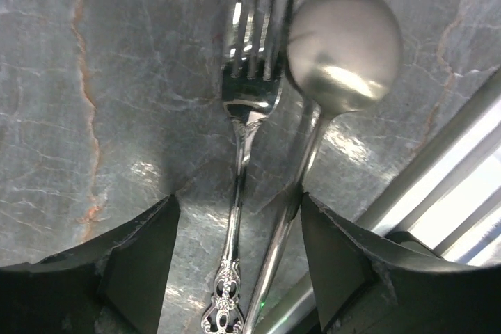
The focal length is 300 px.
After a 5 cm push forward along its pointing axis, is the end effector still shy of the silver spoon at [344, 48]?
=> Nope.
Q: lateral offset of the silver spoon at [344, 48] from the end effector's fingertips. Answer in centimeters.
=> 4.1 cm right.
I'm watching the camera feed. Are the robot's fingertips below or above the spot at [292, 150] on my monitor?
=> Below.
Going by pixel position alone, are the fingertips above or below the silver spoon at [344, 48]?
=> Below.
